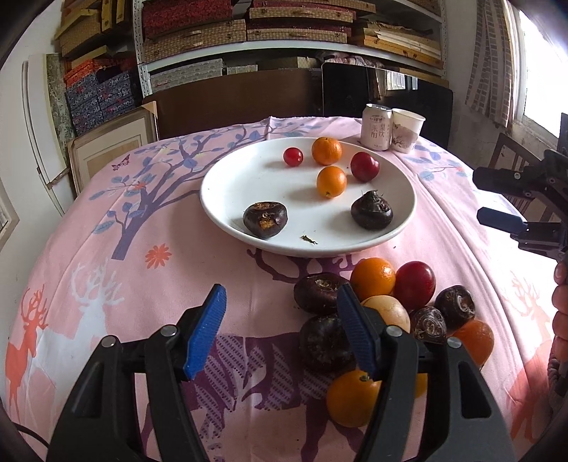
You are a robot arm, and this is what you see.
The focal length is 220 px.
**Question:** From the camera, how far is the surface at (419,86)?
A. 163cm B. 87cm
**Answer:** B.

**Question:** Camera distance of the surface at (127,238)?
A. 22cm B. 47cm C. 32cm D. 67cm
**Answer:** A.

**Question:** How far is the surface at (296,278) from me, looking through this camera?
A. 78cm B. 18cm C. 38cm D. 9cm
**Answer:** B.

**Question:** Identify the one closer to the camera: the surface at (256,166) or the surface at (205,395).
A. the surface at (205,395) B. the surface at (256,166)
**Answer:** A.

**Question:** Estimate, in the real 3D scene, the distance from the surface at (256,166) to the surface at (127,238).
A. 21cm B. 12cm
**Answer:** A.

